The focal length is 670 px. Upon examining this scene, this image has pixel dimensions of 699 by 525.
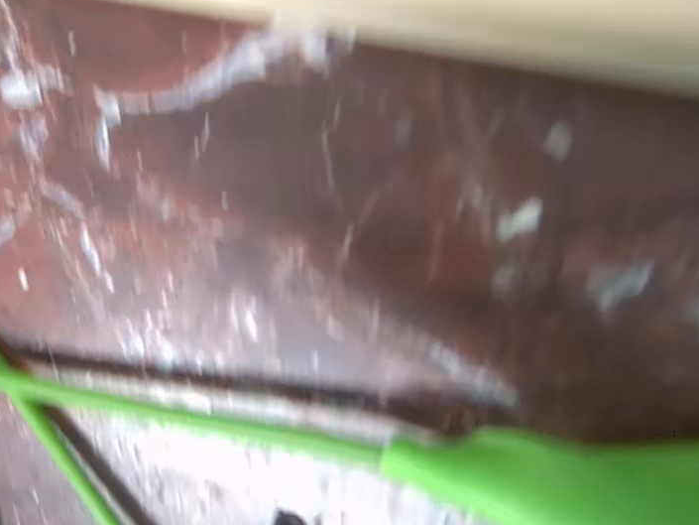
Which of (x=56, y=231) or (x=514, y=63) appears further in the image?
(x=56, y=231)

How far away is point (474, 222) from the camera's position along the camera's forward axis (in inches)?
5.74

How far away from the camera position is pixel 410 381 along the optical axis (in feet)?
0.502

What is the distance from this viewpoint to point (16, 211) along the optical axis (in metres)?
0.163

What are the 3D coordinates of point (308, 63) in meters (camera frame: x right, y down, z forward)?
(-0.009, -0.040, 0.145)

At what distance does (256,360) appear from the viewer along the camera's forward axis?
15.8 cm

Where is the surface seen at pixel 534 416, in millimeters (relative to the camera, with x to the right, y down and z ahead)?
(32, 26, 150)

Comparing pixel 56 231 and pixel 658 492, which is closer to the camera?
pixel 658 492

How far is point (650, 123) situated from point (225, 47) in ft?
0.261

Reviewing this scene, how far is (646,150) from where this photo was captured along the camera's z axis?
139 mm

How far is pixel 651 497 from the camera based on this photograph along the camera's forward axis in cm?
13.5

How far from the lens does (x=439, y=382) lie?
152mm

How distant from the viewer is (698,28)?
0.094 metres

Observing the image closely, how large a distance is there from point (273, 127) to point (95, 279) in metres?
0.058

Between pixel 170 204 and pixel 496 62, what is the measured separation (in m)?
0.074

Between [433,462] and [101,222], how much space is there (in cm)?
8.7

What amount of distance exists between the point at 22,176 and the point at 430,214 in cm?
10.1

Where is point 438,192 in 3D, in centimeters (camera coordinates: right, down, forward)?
(1.6, -1.4, 14.6)

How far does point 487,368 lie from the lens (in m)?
0.150

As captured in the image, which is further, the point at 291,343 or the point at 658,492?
the point at 291,343

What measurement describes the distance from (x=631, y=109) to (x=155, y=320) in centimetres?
10.4
